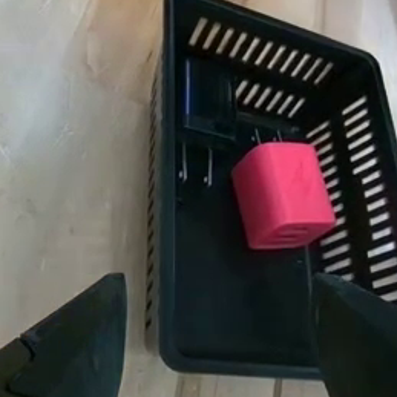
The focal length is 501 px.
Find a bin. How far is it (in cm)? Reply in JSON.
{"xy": [199, 310], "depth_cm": 20.7}
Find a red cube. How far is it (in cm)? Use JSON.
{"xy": [279, 195], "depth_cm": 21.1}
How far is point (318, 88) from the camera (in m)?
0.26
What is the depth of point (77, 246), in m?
0.20
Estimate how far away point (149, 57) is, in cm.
25.4
